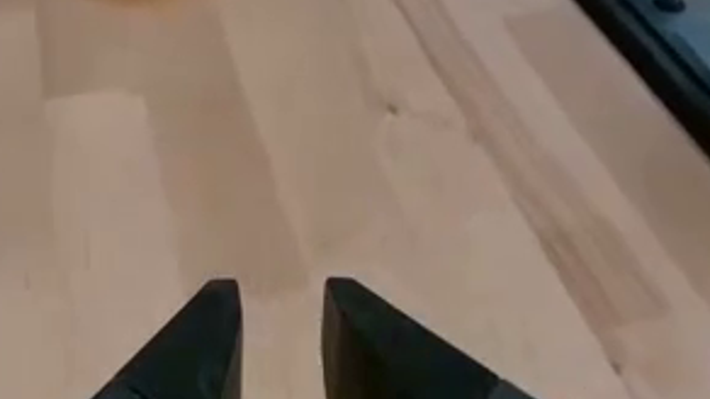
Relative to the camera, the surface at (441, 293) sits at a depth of 31 cm.
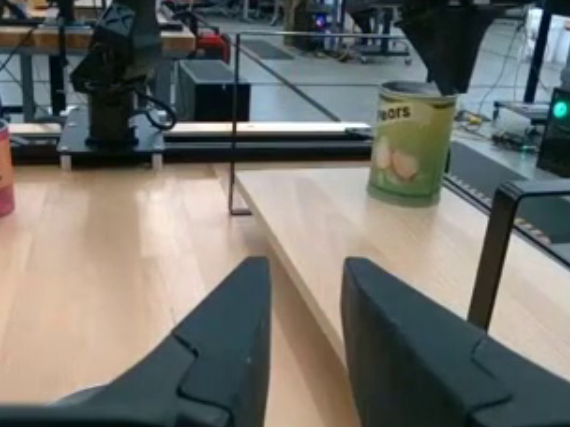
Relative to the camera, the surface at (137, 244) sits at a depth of 54 cm.
